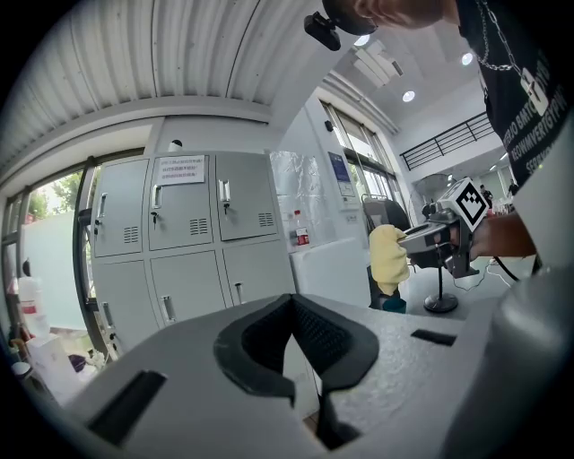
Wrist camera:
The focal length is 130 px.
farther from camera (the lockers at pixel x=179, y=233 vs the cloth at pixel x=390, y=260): lockers
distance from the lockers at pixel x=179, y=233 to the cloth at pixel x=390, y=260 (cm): 65.4
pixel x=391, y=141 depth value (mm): 4259
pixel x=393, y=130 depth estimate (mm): 4188
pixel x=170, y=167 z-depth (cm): 46.7
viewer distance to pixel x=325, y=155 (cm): 168.1
